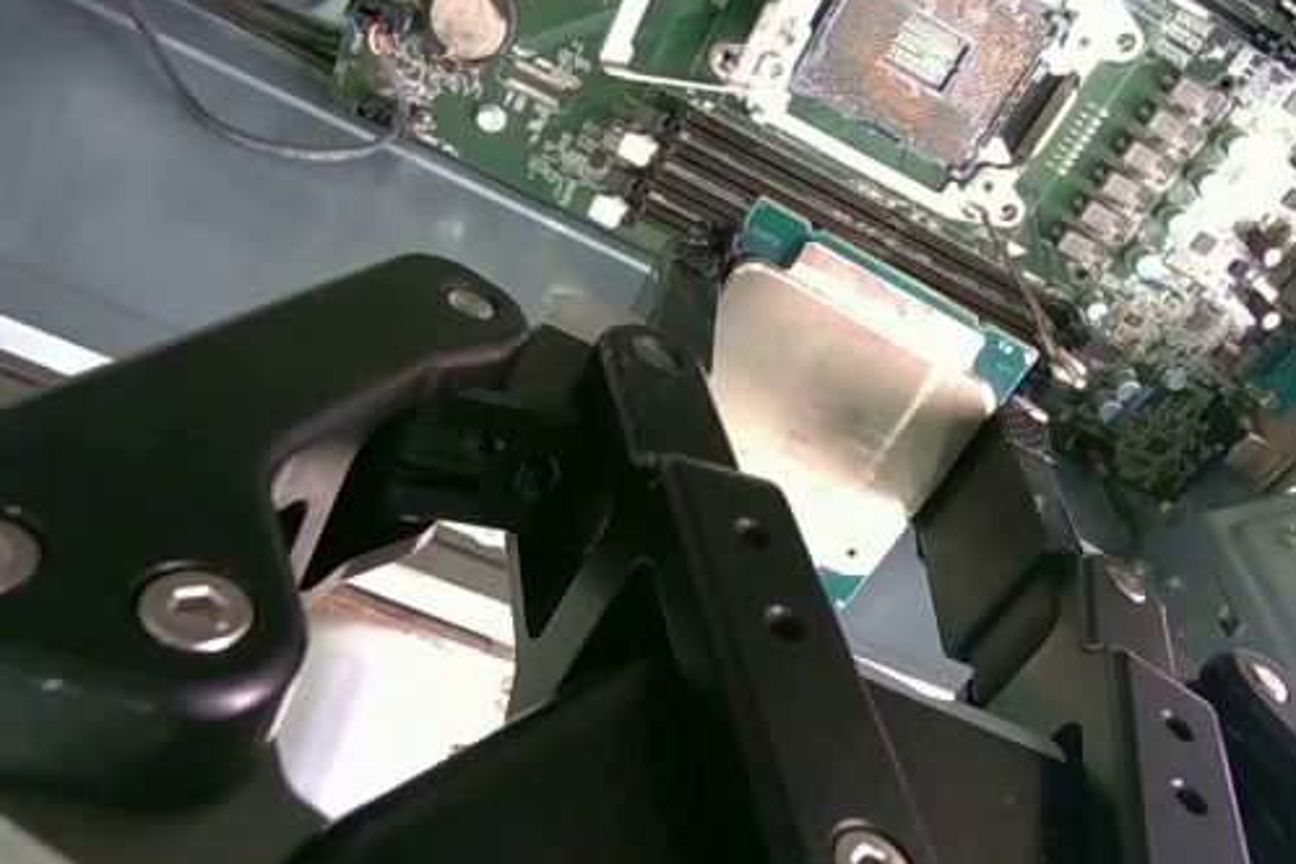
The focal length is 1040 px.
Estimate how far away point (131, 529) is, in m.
0.067
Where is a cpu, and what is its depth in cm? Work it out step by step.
Location: (834, 389)
Endpoints: (715, 306), (937, 478)
Size in the image = √((937 - 715)² + (478 - 306)²) = 281 px
Real size ≈ 4.2 cm
Depth = focal length × real size / size in the image = 1040 × 4.2 / 281 = 15.5 cm
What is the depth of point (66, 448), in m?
0.070
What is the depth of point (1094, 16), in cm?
27.7
